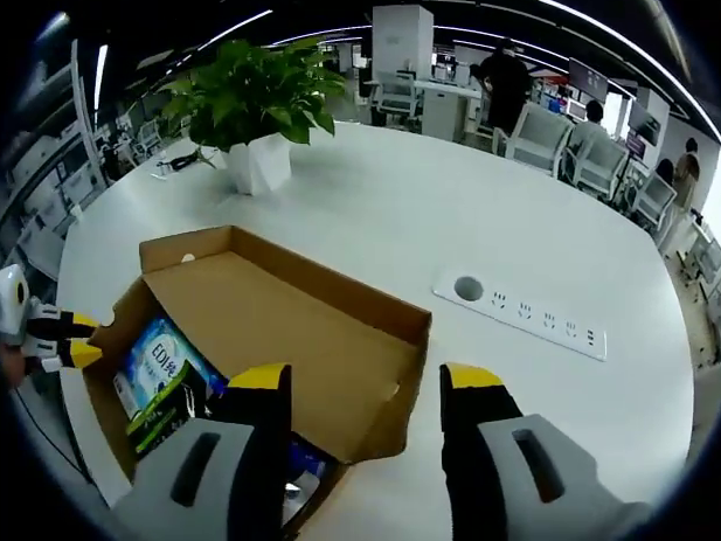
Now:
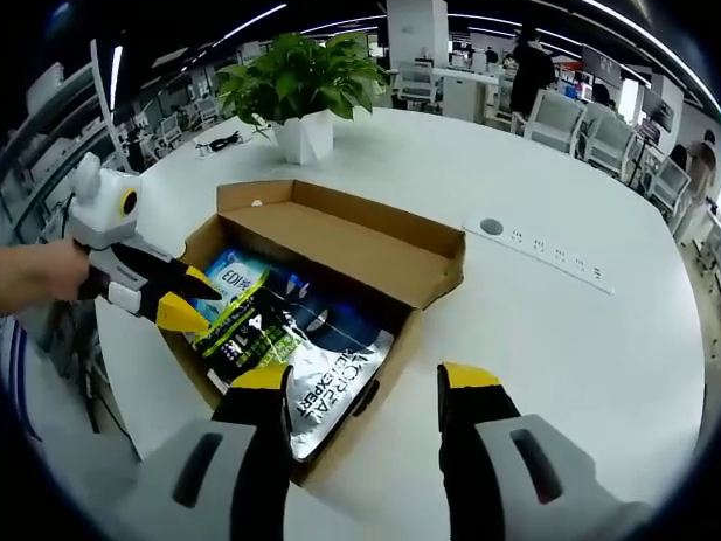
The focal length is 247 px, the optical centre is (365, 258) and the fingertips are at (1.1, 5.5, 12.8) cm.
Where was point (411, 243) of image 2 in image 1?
[366, 322]
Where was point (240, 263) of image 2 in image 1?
[169, 336]
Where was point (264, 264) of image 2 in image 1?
[188, 348]
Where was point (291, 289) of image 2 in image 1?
[210, 394]
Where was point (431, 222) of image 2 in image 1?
[391, 300]
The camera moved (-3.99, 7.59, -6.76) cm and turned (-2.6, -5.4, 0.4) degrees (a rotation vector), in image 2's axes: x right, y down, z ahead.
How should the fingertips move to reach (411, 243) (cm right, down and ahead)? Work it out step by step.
Same point in image 1: (366, 322)
Lens distortion: small
With the camera's turn undone = (366, 322) rotated by (2.6, 5.4, -0.4) degrees = (390, 310)
Parallax in y = 310 - 243 = 67 px
Pixels from centre = 310 - 258 = 52 px
Depth = (focal length * move down - pixels from centre * move ahead) / parallax = (247 * 7.59 - 52 * (-6.76)) / 67 = (1874.73 - (-351.52)) / 67 = 2226.25 / 67 = 33.2 cm
Right of the camera ≈ 6.4 cm
Down from the camera ≈ -2.0 cm
From the fingertips = (right, down, depth) - fingertips = (6.4, -2.0, 33.2) - (1.1, 5.5, 12.8) = (5.3, -7.5, 20.4) cm
Would closing now pinch that exact spot? no
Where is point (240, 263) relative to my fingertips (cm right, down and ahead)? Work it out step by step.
Same point in image 1: (169, 336)
Lens distortion: too large to triangulate
Estimated depth ≈ 29.8 cm
Right of the camera ≈ -16.6 cm
Down from the camera ≈ 0.6 cm
From the fingertips = (right, down, depth) - fingertips = (-16.6, 0.6, 29.8) - (1.1, 5.5, 12.8) = (-17.7, -4.9, 17.0) cm
Would closing now pinch that exact spot? no
